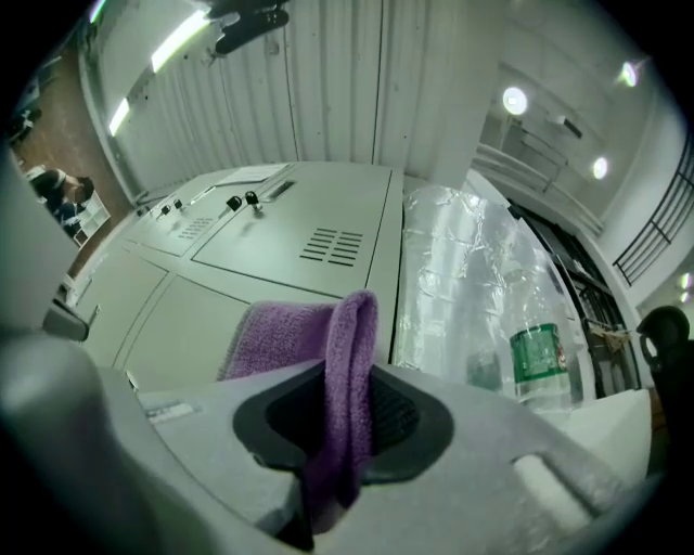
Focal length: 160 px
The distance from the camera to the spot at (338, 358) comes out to 8.3 centimetres.
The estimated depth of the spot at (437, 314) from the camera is 21.3 centimetres.
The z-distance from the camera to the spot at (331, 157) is 133.8 centimetres.
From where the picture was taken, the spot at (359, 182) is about 33.6 centimetres away.
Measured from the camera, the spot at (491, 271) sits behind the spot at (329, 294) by 10.0 centimetres.
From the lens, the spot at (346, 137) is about 116.4 centimetres away.
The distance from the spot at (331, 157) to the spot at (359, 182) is 137.0 centimetres.
